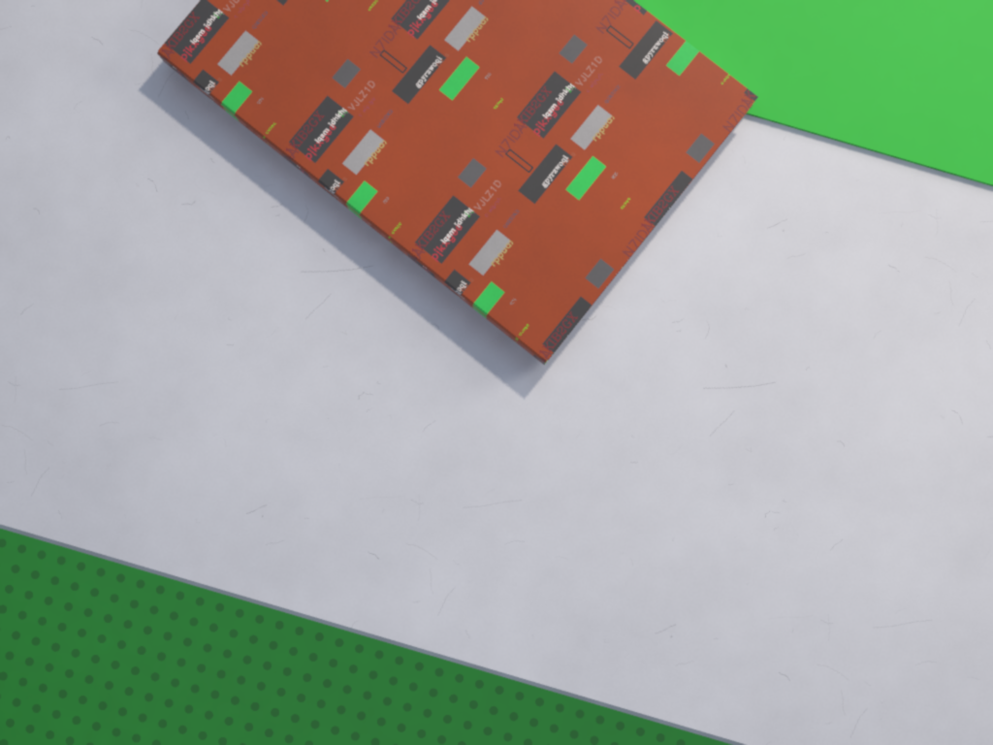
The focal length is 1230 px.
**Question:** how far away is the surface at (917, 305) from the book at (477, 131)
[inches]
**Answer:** 8.2 inches

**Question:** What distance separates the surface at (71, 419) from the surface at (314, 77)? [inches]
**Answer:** 7.2 inches

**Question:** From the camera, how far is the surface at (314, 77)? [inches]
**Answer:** 21.0 inches

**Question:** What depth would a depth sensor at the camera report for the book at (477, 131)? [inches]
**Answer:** 21.0 inches

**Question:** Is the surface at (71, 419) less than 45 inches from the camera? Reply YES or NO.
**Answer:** YES

